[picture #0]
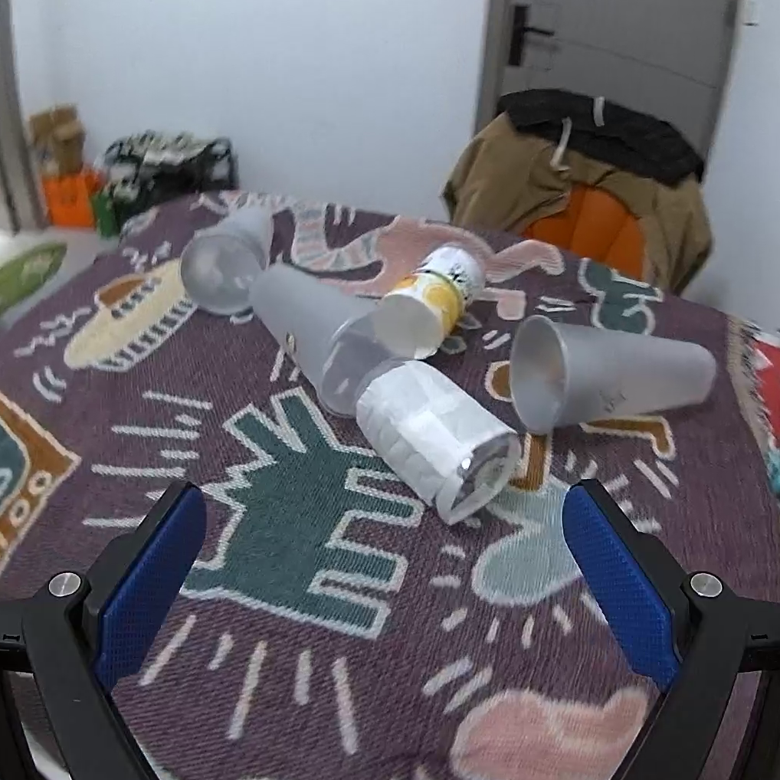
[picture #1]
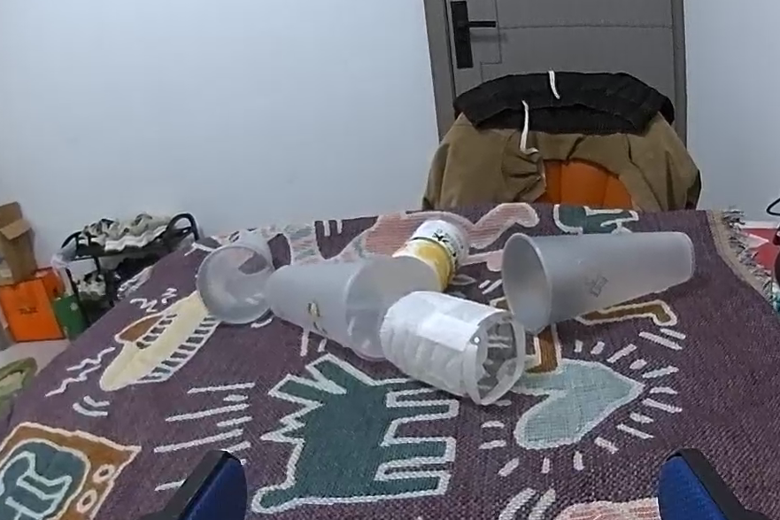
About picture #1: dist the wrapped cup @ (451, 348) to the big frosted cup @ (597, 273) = 0.16 meters.
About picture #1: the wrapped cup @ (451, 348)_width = 0.07 meters.
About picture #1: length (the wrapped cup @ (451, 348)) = 0.11 meters.
